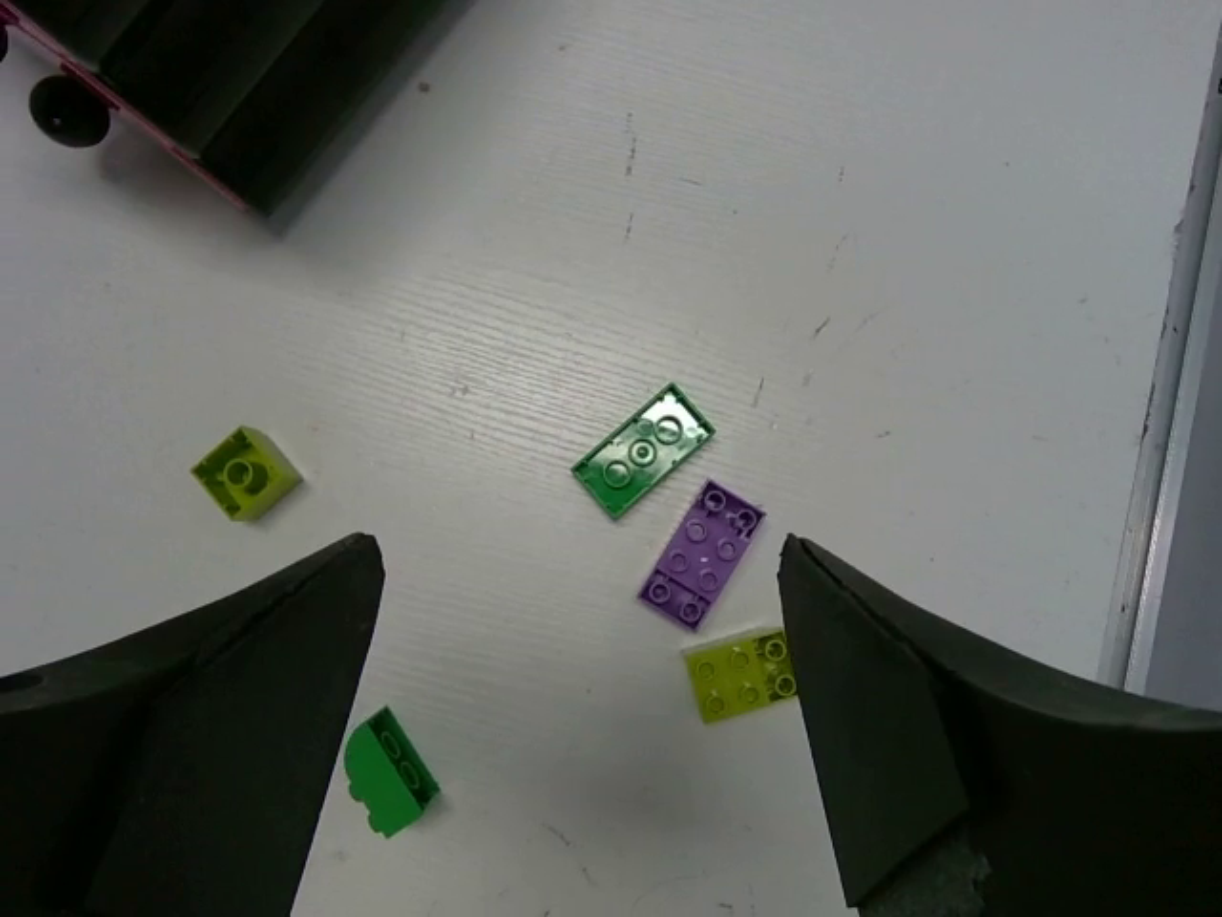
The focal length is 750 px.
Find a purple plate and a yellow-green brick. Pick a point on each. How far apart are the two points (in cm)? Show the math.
Purple plate: at (701, 551), depth: about 33.9 cm
Yellow-green brick: at (743, 673), depth: about 33.6 cm
Difference in the image plane: about 5.8 cm
Depth difference = 33.9 - 33.6 = 0.3 cm
Distance = sqrt(difference in the image plane^2 + depth difference^2) = sqrt(5.8^2 + 0.3^2) = 5.8 cm
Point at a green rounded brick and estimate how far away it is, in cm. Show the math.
Pixel: (392, 770)
Opposite edges: (356, 728), (413, 820)
Span in the image = sqrt((413 - 356)^2 + (820 - 728)^2) = 108 px
Real span: about 4.7 cm
Distance from the camera = focal length * real span / span in the image = 750 * 4.7 / 108 = 32.6 cm
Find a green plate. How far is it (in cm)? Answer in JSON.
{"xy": [648, 453], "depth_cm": 35.8}
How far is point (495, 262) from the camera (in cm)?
37.0
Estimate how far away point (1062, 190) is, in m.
0.37
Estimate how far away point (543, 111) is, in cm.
37.6
